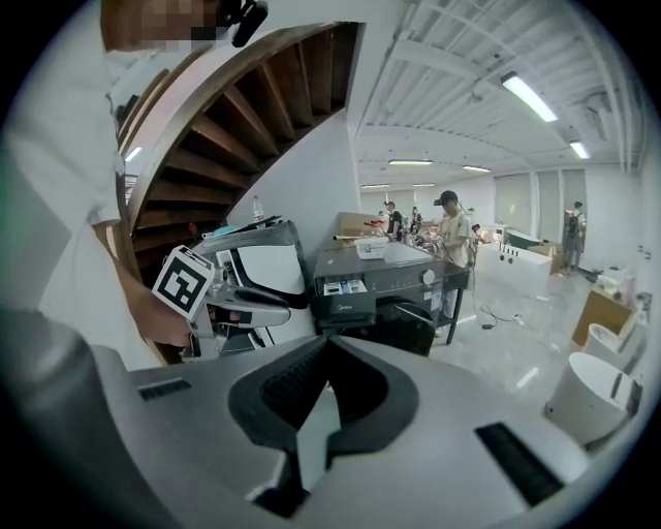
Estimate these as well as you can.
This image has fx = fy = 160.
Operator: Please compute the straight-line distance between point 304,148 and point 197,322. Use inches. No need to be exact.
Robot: 83 inches.
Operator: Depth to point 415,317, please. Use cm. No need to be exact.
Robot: 63 centimeters.
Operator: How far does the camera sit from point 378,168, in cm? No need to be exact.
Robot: 398 centimeters.
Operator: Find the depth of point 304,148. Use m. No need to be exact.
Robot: 1.65 meters.
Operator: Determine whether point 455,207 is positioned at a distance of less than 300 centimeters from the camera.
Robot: Yes.
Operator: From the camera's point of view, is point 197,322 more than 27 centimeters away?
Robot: No.
